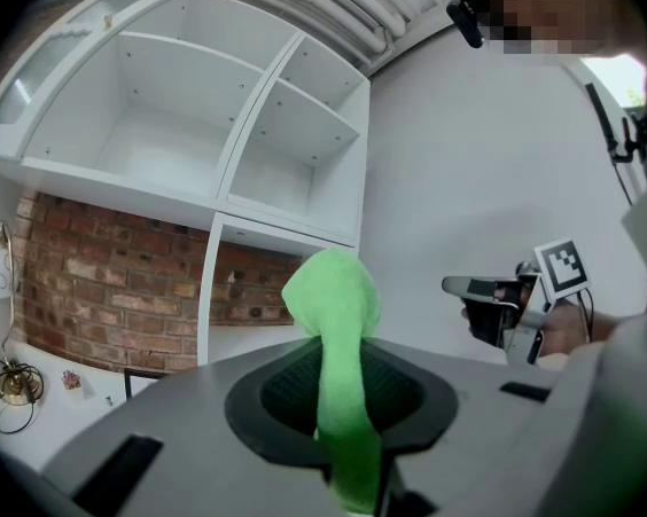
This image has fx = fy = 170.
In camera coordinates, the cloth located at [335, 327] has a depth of 0.107 m.
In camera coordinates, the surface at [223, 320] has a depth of 0.502 m.
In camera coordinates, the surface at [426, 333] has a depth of 0.508 m.
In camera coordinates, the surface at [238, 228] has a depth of 0.264 m.
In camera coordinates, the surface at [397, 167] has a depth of 0.712 m.
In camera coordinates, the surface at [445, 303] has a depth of 0.475 m.
